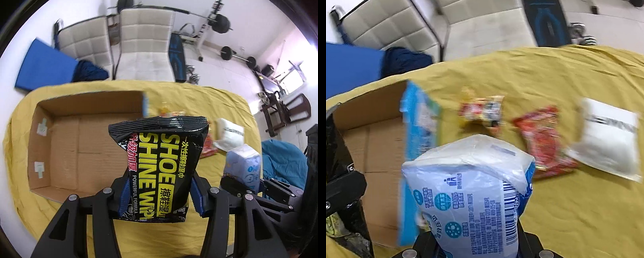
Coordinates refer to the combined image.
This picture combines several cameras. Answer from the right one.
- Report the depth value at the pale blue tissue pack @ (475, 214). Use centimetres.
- 7 centimetres.
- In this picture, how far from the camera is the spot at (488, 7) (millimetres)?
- 889 millimetres.
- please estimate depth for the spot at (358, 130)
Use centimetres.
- 41 centimetres.
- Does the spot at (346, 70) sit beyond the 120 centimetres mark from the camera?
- No.
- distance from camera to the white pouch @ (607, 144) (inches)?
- 10 inches.
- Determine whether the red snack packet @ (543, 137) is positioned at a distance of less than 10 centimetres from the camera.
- No.
